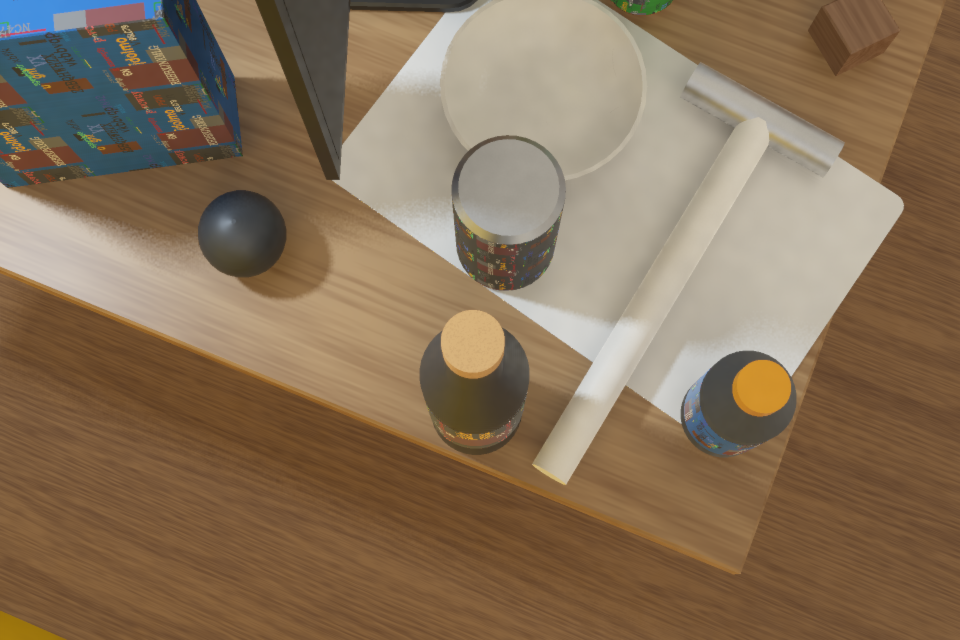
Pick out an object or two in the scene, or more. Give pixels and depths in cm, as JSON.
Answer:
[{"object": "can", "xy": [507, 211], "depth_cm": 69.6}, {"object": "hammer", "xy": [684, 249], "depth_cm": 79.1}]

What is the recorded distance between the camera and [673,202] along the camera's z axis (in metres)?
0.82

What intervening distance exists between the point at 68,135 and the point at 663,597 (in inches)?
34.23

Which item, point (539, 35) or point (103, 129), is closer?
point (103, 129)

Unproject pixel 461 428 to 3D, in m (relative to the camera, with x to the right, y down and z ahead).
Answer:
(-0.010, 0.059, 0.660)

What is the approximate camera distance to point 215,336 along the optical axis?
80.8 centimetres

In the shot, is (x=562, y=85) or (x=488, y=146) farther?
(x=562, y=85)

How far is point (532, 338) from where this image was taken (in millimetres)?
806

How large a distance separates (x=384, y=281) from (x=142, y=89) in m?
0.20

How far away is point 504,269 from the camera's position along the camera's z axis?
752 mm

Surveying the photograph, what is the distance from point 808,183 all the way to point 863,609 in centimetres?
70.4

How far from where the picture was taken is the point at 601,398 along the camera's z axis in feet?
2.53

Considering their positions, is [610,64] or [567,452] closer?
[567,452]

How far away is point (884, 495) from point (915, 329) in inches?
7.81

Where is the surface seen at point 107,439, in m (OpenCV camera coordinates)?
(-0.428, 0.137, 1.401)

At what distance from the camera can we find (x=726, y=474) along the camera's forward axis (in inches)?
30.99

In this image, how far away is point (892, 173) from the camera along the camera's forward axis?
1.46 m

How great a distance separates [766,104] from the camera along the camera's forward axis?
0.81 metres
